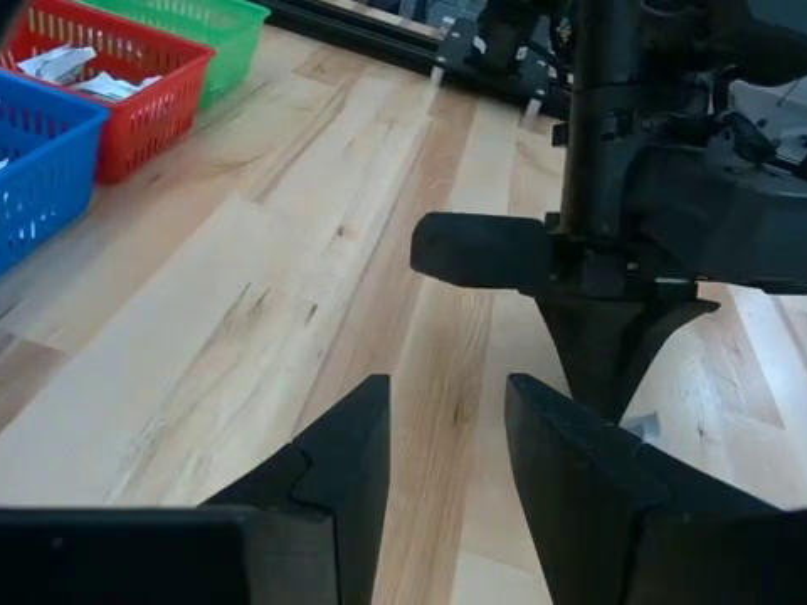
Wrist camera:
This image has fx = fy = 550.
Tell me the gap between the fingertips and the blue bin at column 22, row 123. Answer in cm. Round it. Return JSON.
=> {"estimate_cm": 29}
